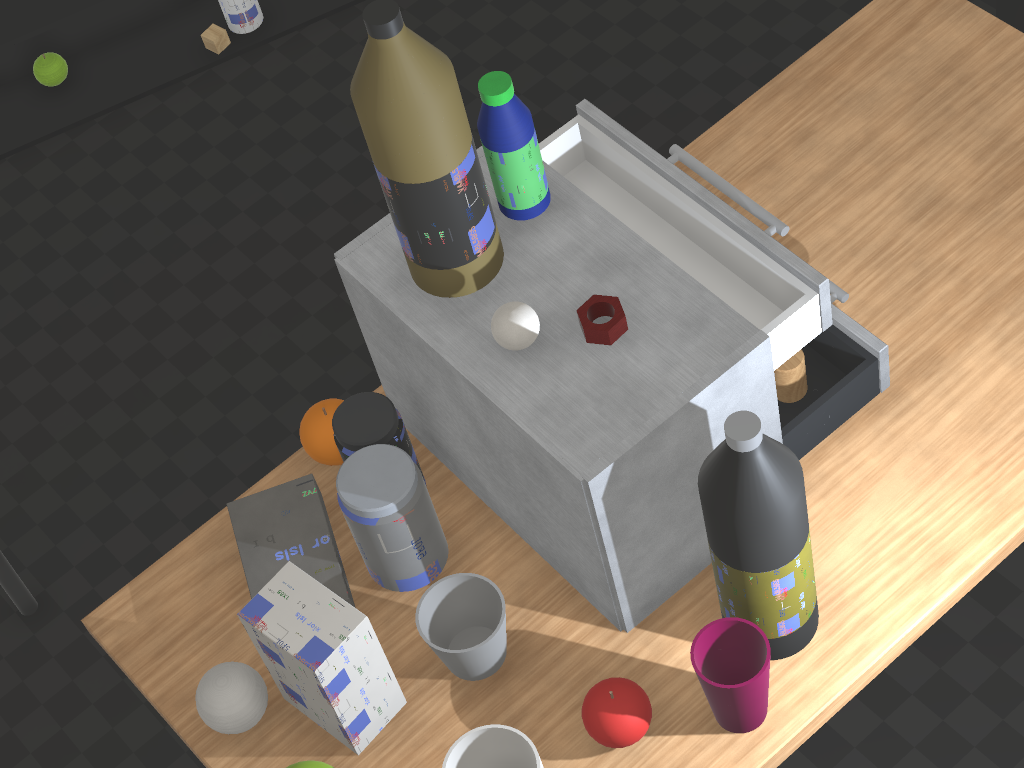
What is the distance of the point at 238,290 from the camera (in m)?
3.368

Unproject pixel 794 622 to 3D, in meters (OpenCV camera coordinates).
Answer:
(0.251, 0.212, 1.825)

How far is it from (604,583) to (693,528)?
0.323 feet

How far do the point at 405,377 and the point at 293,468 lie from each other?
19.6 cm

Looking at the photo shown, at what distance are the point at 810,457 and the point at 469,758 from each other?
45.7cm

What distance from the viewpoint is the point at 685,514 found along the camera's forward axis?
1851 millimetres

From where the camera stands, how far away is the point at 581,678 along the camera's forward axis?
1.891m

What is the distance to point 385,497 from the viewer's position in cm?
187.1

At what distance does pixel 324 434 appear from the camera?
2.038m

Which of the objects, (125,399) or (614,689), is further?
(125,399)

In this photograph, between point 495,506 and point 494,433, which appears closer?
point 494,433

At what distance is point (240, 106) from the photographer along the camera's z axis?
3.624m

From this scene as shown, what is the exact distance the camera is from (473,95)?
354.0 centimetres

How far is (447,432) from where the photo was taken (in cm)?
196.9

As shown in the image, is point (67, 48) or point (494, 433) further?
point (67, 48)

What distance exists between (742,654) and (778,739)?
8.3 cm

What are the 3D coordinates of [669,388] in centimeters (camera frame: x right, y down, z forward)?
(13.4, 0.4, 175.2)

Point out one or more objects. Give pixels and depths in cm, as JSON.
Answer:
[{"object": "cup", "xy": [733, 663], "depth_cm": 182.8}, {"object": "ball", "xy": [231, 697], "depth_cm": 187.2}]
